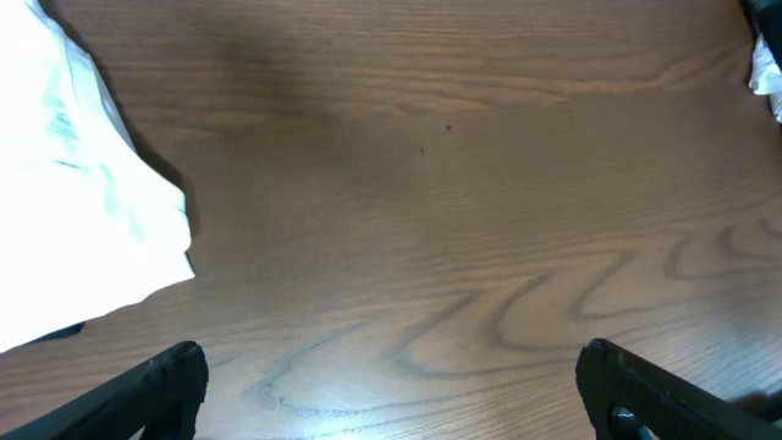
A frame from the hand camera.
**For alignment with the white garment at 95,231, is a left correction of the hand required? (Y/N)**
Y.

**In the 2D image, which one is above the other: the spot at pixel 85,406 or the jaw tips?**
The jaw tips.

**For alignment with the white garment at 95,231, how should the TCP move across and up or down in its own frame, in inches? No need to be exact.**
Left 8 inches, down 2 inches.

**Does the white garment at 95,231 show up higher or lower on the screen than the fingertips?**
Higher.

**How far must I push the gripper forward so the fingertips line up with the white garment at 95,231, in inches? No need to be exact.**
Approximately 6 inches.

